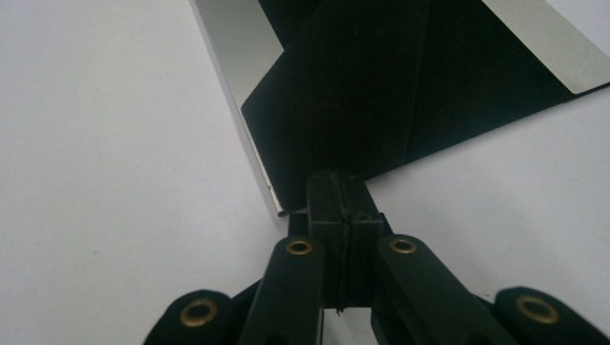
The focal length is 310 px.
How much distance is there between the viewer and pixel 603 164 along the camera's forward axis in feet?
0.408

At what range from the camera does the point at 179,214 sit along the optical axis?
115 millimetres

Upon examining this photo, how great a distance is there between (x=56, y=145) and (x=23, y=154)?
0.013 metres

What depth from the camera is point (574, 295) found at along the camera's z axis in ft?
0.341

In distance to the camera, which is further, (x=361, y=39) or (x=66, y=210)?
(x=361, y=39)

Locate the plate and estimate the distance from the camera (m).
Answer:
[374,86], 0.128 m

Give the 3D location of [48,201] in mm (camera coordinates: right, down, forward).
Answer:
(-97, 11, 117)

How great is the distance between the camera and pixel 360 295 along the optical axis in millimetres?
76

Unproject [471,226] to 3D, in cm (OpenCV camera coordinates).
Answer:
(6.1, 2.0, 11.4)

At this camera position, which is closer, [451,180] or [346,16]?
[451,180]

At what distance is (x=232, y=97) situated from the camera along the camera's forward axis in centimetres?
13.8

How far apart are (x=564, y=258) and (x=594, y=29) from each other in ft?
0.402

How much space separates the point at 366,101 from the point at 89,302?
4.73 inches

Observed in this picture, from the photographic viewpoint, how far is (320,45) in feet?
0.470

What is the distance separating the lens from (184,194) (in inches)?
4.66

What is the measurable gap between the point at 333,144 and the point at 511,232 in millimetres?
72

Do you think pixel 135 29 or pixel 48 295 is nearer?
pixel 48 295

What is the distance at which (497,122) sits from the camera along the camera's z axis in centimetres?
13.1
